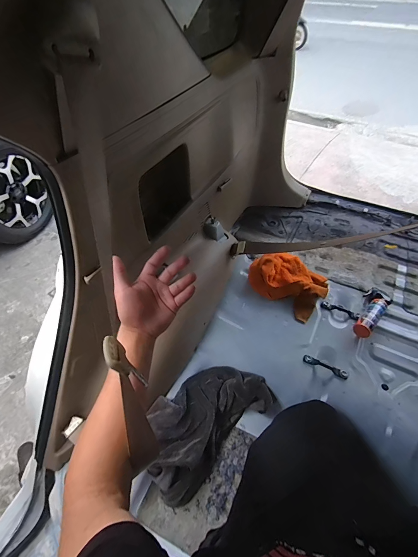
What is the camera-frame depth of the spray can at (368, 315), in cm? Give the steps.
Opposite edges: (383, 298), (357, 337)
Real size across the line of sight ≈ 14.6 cm
Apparent size = √((383 − 357)² + (337 − 298)²) = 47 px
Focal length ≈ 290 px
Distance from the camera = focal length × real size ÷ apparent size = 290 × 14.6 ÷ 47 = 90.1 cm
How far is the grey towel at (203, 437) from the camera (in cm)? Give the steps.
Opposite edges: (265, 379), (160, 495)
Real size across the line of sight ≈ 42.1 cm
Apparent size = √((265 − 160)² + (495 − 379)²) = 156 px
Distance from the camera = focal length × real size ÷ apparent size = 290 × 42.1 ÷ 156 = 78.3 cm
